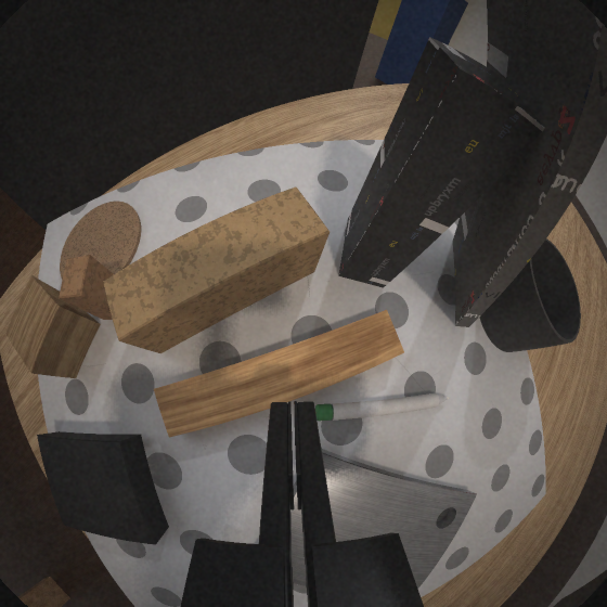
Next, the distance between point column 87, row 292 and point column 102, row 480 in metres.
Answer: Around 0.110 m.
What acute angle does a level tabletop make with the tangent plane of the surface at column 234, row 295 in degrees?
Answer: Around 90°.
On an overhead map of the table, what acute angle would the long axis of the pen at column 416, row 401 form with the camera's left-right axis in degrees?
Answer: Around 1°.
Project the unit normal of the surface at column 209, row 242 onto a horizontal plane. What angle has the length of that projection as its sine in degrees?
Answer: Around 0°.
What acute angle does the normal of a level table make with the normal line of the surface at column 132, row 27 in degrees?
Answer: Around 90°.
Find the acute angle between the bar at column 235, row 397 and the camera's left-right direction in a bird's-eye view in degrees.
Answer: Around 21°.
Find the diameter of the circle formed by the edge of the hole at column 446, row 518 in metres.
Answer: Around 0.018 m.
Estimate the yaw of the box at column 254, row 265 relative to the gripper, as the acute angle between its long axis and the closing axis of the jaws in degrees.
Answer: Around 29°.
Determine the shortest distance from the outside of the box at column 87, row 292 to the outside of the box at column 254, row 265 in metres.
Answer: Around 0.015 m.
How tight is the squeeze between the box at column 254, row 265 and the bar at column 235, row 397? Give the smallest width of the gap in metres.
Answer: Around 0.022 m.
